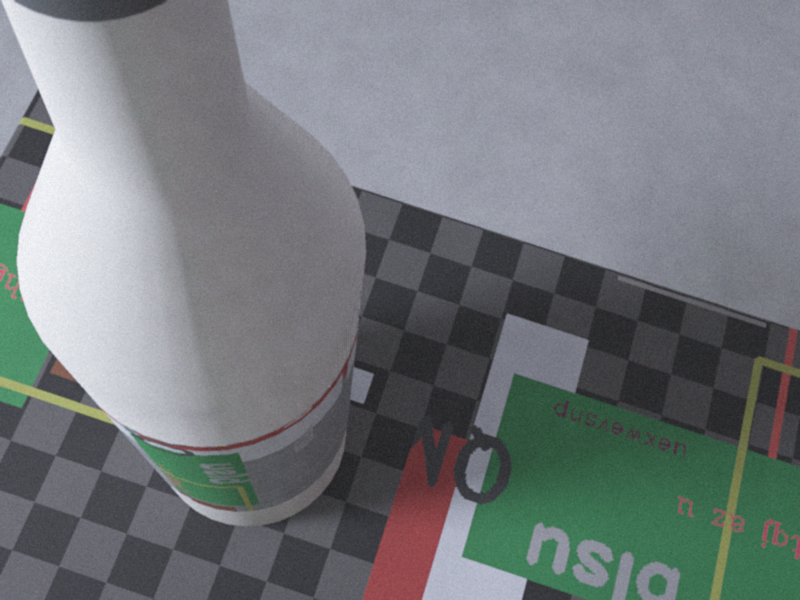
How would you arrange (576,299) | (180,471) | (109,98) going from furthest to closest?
1. (576,299)
2. (180,471)
3. (109,98)

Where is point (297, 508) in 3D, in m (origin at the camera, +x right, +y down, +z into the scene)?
(-0.040, 0.080, 0.363)

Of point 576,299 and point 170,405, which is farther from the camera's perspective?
point 576,299

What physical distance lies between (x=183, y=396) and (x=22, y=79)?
1075mm

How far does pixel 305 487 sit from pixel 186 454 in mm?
98

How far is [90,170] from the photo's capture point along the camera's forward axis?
0.150 metres

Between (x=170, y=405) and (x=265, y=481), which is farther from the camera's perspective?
(x=265, y=481)

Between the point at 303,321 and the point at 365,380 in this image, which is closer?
the point at 303,321

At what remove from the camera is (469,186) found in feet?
3.732

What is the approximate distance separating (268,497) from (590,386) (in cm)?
15.5

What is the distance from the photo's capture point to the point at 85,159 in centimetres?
14.7

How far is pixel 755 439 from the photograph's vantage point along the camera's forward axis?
1.304 feet

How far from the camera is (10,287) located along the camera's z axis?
396 millimetres

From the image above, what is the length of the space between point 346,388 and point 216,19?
6.17 inches

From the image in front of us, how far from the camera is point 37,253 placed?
0.185 metres

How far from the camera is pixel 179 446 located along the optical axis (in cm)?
23.1

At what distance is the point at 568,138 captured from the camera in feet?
3.846

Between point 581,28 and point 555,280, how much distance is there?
903mm

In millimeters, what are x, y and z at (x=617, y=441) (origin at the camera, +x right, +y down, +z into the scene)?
(91, 59, 393)

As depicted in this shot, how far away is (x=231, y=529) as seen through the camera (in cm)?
36.8

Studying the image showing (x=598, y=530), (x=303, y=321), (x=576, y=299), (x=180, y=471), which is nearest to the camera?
(x=303, y=321)

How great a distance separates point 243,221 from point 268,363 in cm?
3.8

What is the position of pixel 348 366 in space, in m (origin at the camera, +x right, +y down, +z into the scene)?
(-0.014, 0.018, 0.250)
